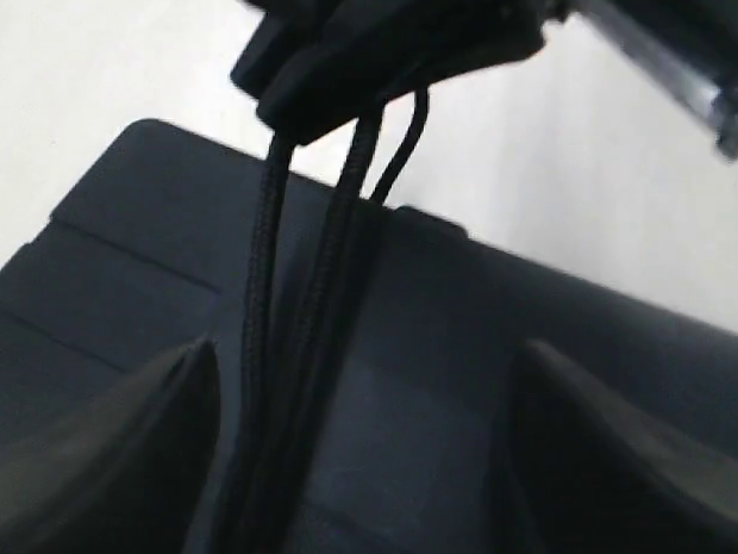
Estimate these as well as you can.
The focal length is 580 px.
<question>Give me the depth of pixel (x=521, y=181). Give it in millimeters.</question>
<answer>289 mm</answer>
<question>Give me the depth of pixel (x=102, y=18). Give it in millimeters.</question>
<answer>367 mm</answer>
<question>Give me the depth of pixel (x=420, y=175). Give it in millimeters.</question>
<answer>294 mm</answer>
<question>Give me the depth of pixel (x=523, y=211). Give it in millimeters.</question>
<answer>281 mm</answer>
<question>Give me the depth of pixel (x=97, y=33). Give it in millimeters.</question>
<answer>360 mm</answer>
<question>Give me the depth of pixel (x=126, y=56). Give it in millimeters.</question>
<answer>349 mm</answer>
<question>I'd like the distance from the camera to pixel (x=671, y=126). Give it in millimeters.</question>
<answer>296 mm</answer>
